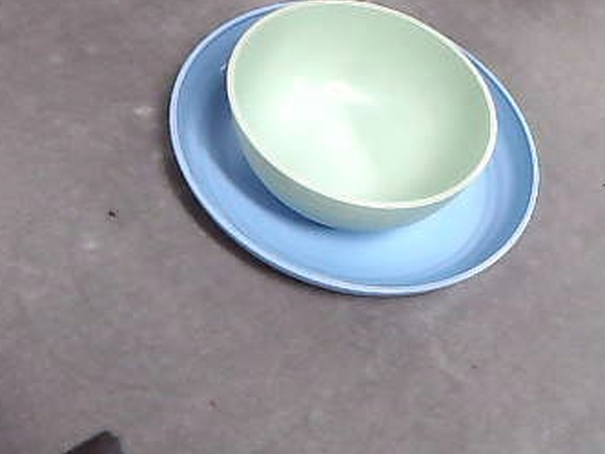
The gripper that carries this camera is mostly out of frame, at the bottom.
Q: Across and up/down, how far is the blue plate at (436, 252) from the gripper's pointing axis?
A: Right by 2.1 cm; down by 8.0 cm.
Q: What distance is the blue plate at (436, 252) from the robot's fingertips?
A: 31.0 cm.
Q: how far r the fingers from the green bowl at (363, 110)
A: 36.9 cm.
